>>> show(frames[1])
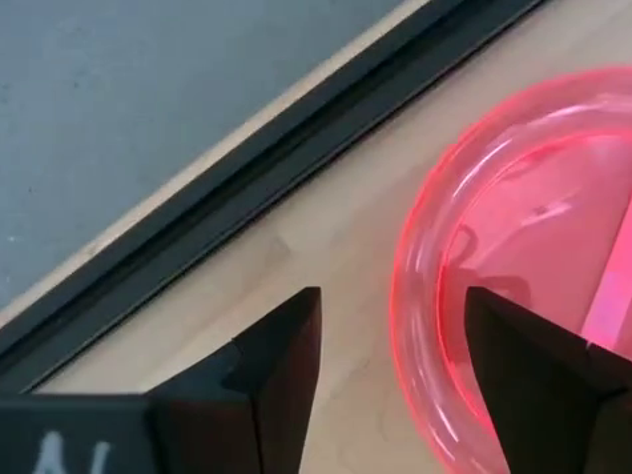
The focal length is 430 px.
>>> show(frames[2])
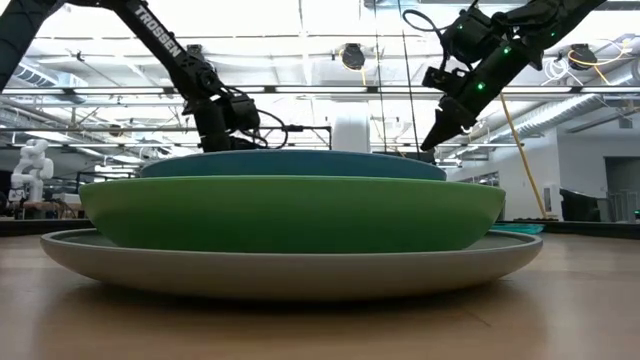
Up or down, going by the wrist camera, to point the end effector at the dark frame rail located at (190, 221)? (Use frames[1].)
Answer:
up
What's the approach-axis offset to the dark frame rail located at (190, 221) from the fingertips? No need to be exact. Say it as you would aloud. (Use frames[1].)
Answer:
four centimetres
